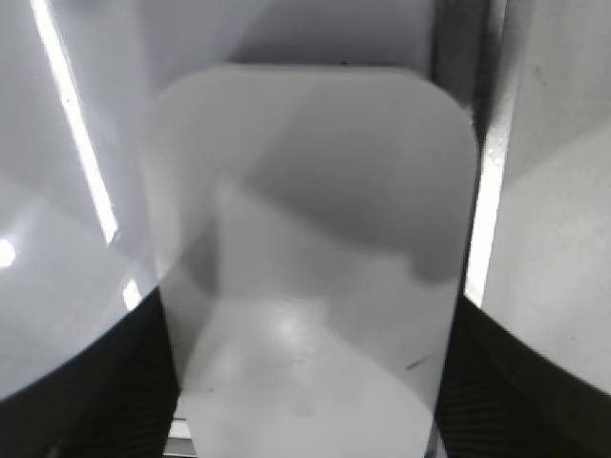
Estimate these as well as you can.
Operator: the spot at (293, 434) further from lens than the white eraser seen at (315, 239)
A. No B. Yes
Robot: B
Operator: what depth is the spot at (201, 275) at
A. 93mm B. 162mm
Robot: A
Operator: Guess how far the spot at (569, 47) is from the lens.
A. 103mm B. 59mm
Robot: A
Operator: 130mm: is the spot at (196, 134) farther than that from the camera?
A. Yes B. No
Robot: B
